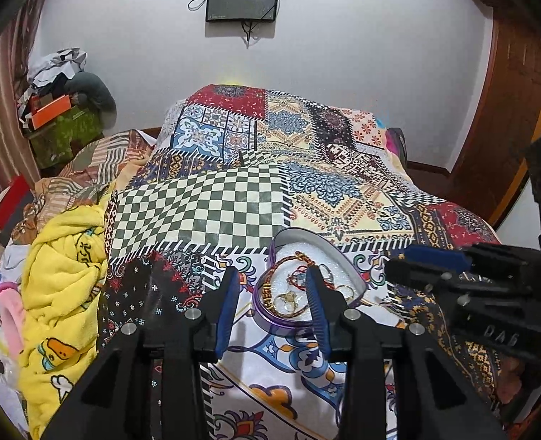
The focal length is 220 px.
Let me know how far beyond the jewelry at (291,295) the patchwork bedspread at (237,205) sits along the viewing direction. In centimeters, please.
Approximately 8.2 centimeters
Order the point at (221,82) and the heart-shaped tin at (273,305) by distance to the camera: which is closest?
The heart-shaped tin at (273,305)
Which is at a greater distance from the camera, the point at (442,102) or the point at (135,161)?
The point at (442,102)
